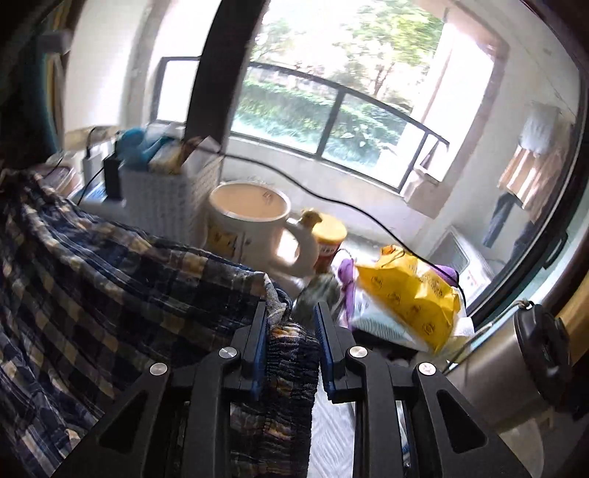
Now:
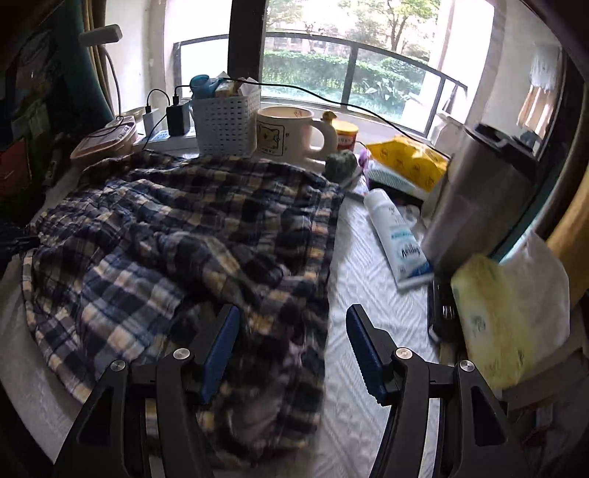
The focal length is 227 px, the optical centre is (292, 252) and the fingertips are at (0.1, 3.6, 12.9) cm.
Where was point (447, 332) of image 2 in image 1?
out of view
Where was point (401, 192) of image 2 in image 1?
[391, 343]
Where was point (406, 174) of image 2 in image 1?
[401, 313]
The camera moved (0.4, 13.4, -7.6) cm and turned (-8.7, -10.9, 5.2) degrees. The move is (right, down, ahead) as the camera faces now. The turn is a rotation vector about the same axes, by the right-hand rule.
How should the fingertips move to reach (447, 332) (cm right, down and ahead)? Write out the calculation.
Same point in image 1: out of view, so can't triangulate
Estimated depth ≈ 15.7 cm
Right of the camera ≈ 13.6 cm
Down from the camera ≈ 7.1 cm
From the fingertips = (right, down, depth) - fingertips = (13.6, 7.1, 15.7) - (0.1, 3.6, 12.9) = (13.5, 3.5, 2.8) cm
Between the fingers? no
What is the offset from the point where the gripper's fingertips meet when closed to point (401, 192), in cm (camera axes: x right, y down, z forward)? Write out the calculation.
Same point in image 1: (391, 343)
Lens distortion: too large to triangulate
Estimated depth ≈ 28.0 cm
Right of the camera ≈ 15.0 cm
Down from the camera ≈ -8.2 cm
From the fingertips = (right, down, depth) - fingertips = (15.0, -8.2, 28.0) - (0.1, 3.6, 12.9) = (14.9, -11.8, 15.1) cm
Between the fingers? no
